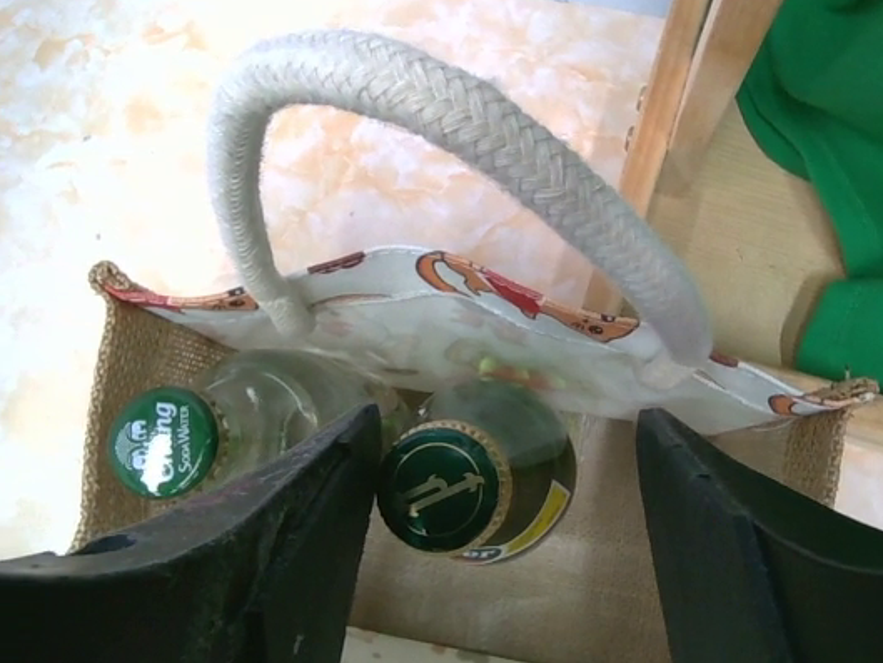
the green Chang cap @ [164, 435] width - 26 mm.
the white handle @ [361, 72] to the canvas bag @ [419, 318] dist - 151 mm.
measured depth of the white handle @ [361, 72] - 76 mm.
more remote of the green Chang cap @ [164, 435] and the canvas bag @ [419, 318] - The canvas bag.
